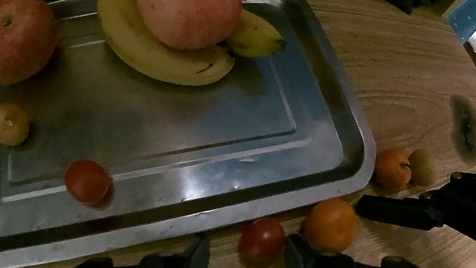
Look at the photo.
The tray seen at (325,115) is the target; the vertical direction the tomato seen at (261,239) needs to travel in the image is up.
To be horizontally centred in the photo, the tray seen at (325,115) would need to move left.
